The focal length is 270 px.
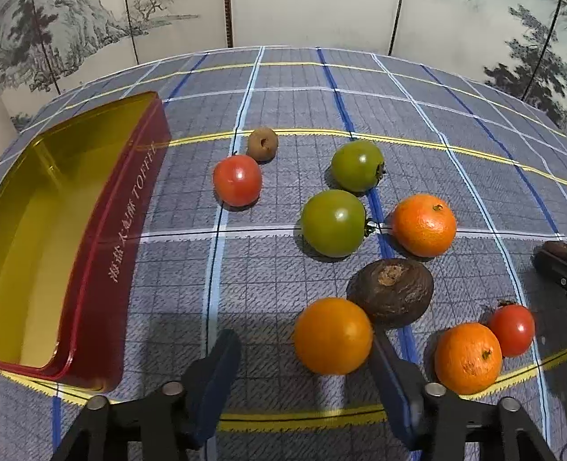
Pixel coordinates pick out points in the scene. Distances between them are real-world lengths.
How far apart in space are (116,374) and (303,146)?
0.689 ft

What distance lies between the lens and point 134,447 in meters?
0.090

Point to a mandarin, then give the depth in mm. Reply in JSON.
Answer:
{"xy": [424, 225], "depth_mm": 137}

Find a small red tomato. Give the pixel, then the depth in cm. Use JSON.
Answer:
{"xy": [512, 329], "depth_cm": 10.0}

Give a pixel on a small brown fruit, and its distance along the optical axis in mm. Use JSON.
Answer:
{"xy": [261, 143], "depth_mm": 196}

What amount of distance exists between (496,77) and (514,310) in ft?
3.023

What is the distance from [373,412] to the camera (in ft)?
0.335

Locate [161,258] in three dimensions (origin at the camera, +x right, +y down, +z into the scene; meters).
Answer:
(-0.076, 0.016, 0.158)

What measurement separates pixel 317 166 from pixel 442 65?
820 mm

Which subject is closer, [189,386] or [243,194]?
[189,386]

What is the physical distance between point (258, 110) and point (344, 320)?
0.237 meters

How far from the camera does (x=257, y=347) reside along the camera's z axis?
125 millimetres

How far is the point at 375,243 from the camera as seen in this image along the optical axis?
0.161m

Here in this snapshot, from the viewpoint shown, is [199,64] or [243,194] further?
[199,64]

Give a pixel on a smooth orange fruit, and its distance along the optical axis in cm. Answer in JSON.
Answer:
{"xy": [332, 335], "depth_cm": 9.5}

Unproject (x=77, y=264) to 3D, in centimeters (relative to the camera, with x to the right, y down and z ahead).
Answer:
(-9.5, 1.2, 9.8)

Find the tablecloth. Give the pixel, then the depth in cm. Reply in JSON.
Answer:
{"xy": [293, 96], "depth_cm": 28.7}

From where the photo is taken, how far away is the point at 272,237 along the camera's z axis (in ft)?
0.544

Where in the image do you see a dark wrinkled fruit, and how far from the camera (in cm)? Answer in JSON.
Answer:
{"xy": [393, 291], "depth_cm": 11.5}

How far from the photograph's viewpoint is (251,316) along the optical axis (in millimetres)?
135

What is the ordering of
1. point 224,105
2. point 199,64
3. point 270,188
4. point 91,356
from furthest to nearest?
point 199,64 → point 224,105 → point 270,188 → point 91,356

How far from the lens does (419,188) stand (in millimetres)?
194

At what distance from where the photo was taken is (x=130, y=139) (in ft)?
0.513
